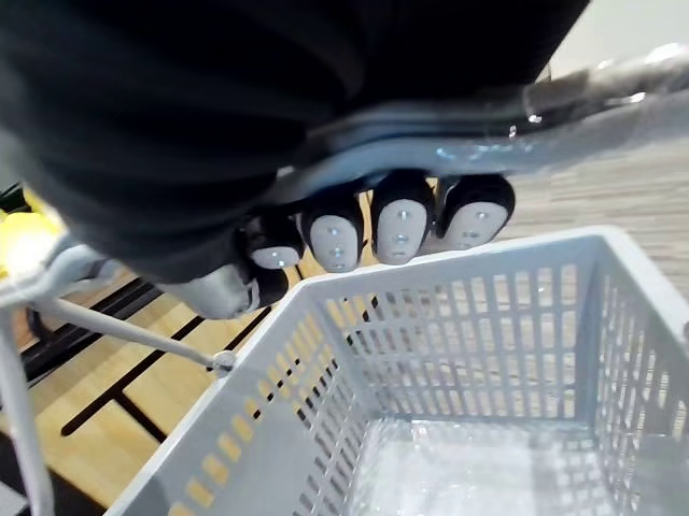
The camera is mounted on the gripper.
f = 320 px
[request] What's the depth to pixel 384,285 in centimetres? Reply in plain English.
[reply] Pixel 384,285 sits about 29.5cm away.
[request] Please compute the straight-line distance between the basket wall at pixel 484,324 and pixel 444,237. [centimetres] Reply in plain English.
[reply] Approximately 21.6cm.
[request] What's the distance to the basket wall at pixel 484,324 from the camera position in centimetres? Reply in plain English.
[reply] That's 27.7cm.
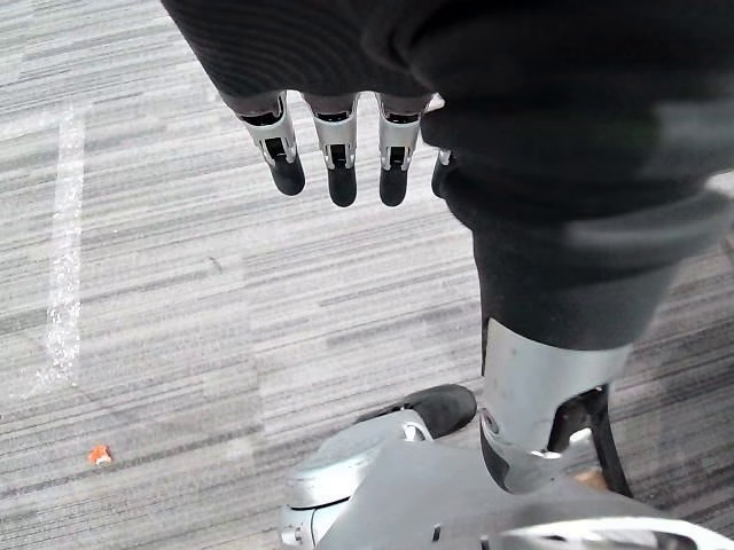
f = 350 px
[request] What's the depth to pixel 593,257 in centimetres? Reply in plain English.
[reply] Pixel 593,257 sits about 6.1cm away.
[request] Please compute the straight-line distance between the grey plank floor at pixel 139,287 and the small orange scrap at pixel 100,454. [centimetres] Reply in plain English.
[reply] Approximately 27.4cm.
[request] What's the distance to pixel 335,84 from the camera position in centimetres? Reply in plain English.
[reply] That's 8.6cm.
